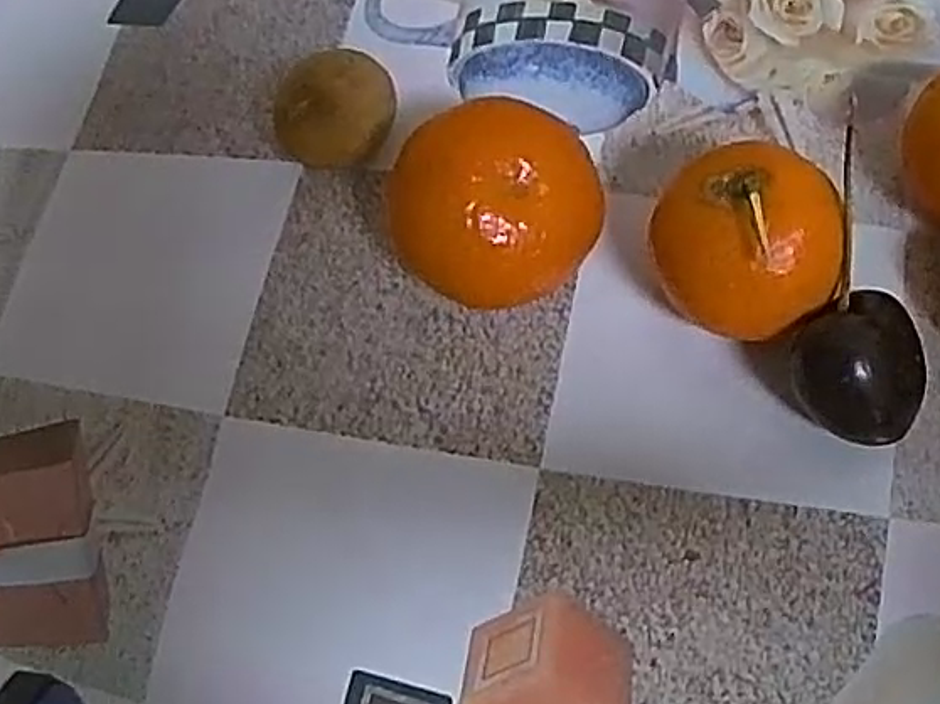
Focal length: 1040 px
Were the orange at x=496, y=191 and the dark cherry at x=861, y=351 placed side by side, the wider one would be the orange.
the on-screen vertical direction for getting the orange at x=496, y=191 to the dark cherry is down
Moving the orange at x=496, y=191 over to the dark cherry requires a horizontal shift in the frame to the right.
